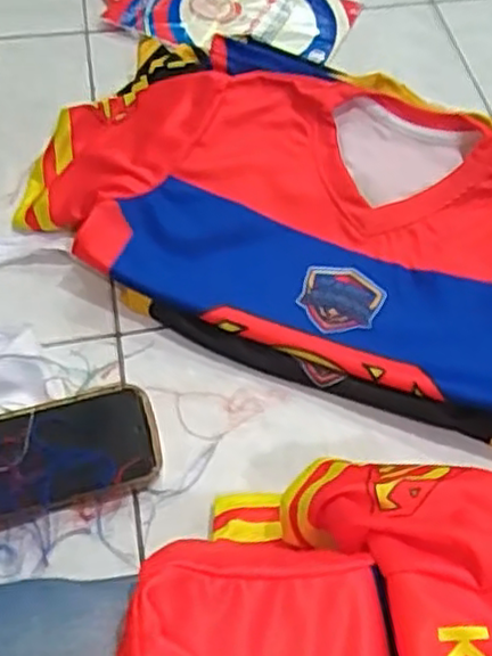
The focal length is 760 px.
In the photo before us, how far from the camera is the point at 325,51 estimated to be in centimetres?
79.4

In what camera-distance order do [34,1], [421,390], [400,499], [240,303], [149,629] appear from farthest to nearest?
[34,1] > [240,303] > [421,390] > [400,499] > [149,629]

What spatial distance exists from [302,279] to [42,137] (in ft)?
0.994

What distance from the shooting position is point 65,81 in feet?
2.661

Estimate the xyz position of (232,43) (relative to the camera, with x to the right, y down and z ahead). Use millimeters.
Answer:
(-9, -250, 677)

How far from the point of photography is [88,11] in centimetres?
85.7

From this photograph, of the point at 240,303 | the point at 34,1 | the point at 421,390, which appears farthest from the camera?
the point at 34,1

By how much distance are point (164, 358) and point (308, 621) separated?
297 millimetres

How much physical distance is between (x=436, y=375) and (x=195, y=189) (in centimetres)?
25.1

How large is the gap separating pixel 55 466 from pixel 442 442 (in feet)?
0.908

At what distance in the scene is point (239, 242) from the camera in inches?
24.70

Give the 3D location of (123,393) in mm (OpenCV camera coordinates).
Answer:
(-89, 49, 590)

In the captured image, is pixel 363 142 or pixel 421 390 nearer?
pixel 421 390

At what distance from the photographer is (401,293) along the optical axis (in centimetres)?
60.6

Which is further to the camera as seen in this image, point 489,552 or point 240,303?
point 240,303

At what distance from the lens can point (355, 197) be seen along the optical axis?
0.641 meters

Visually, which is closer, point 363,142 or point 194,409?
point 194,409

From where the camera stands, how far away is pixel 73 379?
0.604m

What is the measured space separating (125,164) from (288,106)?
0.484 feet

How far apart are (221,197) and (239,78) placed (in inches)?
4.55

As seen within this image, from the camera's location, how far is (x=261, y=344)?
589 mm

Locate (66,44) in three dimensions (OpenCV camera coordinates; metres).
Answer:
(-0.185, -0.299, 0.836)

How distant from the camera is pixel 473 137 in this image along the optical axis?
0.632 m
